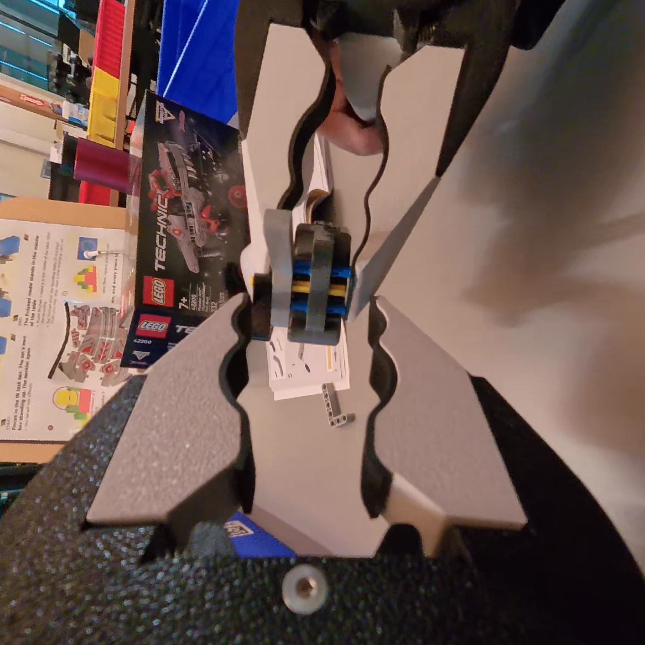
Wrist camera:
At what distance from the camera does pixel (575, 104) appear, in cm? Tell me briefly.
Pixel (575, 104) appears at a camera distance of 19 cm.
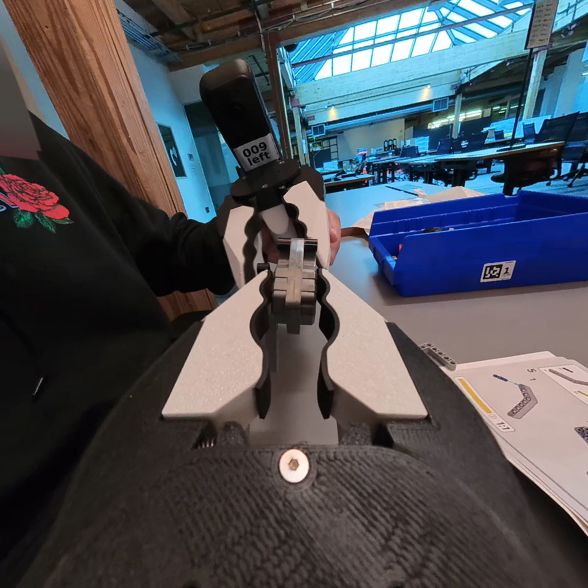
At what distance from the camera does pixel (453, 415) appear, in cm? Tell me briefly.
Pixel (453, 415) appears at a camera distance of 6 cm.
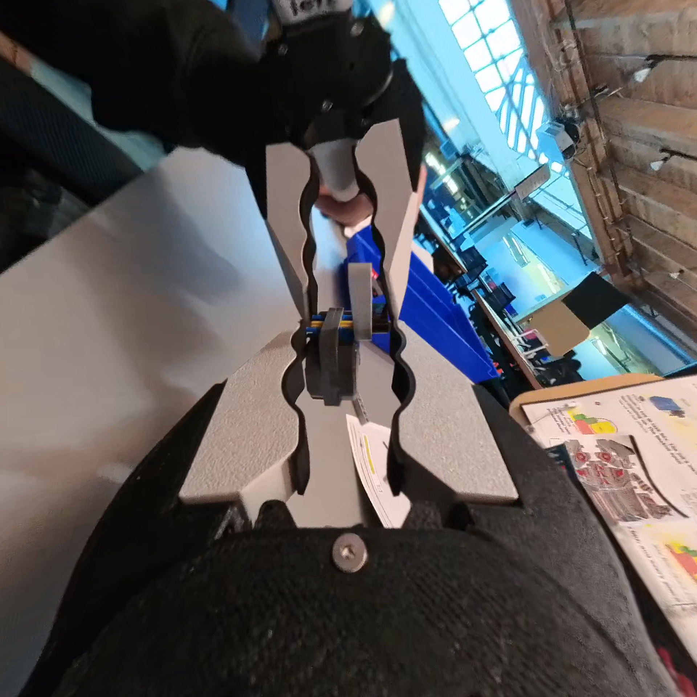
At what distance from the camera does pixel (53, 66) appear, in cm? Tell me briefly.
Pixel (53, 66) appears at a camera distance of 21 cm.
